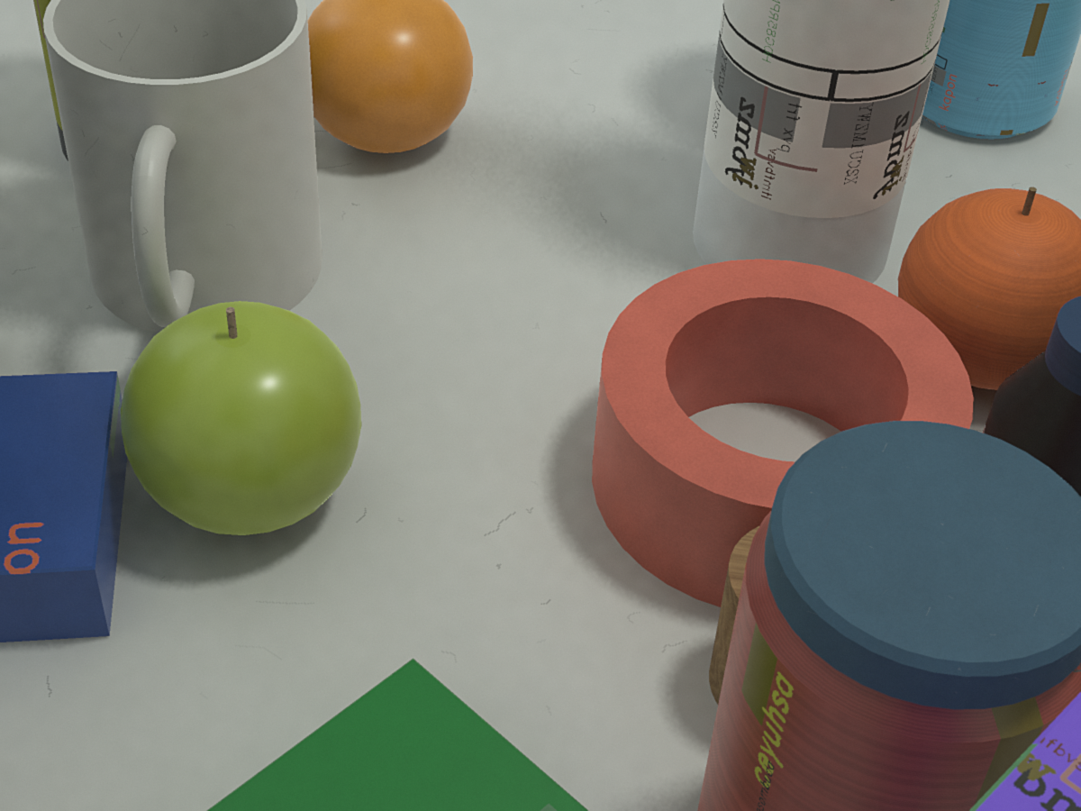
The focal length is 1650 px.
camera depth of the mug @ (191, 141): 0.530 meters
the jar @ (899, 625) camera distance: 0.333 meters
the spot at pixel (999, 198) depth estimate: 0.559 meters
camera depth of the spot at pixel (754, 35): 0.553 meters
estimated depth of the spot at pixel (741, 288): 0.544 meters
the spot at pixel (892, 798) distance to camera: 0.353 meters
the spot at pixel (275, 715) distance from lens: 0.472 meters
depth order the spot at pixel (589, 391) vs the spot at pixel (808, 745) - farther: The spot at pixel (589, 391)
